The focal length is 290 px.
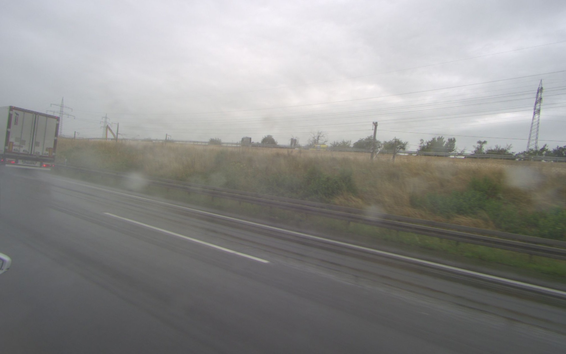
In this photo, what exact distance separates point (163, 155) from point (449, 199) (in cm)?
2471

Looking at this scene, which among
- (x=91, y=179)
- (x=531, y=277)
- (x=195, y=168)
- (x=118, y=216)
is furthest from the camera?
(x=195, y=168)

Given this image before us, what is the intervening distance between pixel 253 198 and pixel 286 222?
5002 mm

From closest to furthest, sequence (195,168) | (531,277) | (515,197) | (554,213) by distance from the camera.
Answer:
1. (531,277)
2. (554,213)
3. (515,197)
4. (195,168)

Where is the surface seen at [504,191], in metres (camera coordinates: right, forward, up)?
(10.83, 14.31, -0.32)

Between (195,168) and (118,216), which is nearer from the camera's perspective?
(118,216)

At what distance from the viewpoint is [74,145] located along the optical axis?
19820mm

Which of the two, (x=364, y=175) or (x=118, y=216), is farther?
(x=364, y=175)

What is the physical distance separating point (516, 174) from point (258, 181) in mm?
14509

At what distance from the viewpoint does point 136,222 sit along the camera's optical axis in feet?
25.4

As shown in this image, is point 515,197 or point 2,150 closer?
point 515,197

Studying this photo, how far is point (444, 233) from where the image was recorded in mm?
10221

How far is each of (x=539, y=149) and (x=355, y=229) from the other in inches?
3144

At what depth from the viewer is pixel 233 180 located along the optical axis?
19.0 metres

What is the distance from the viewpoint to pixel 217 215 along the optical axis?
37.9 ft

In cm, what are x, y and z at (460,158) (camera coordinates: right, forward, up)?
(3591, 5949, 519)

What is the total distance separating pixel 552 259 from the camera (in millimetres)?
9105

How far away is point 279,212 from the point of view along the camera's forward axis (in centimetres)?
1391

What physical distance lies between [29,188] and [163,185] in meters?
8.16

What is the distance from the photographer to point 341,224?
40.3 ft

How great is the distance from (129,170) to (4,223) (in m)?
9.70

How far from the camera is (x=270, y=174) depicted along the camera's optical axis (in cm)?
2085

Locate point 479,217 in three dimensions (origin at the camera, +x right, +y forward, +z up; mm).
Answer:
(8527, 12733, -1376)
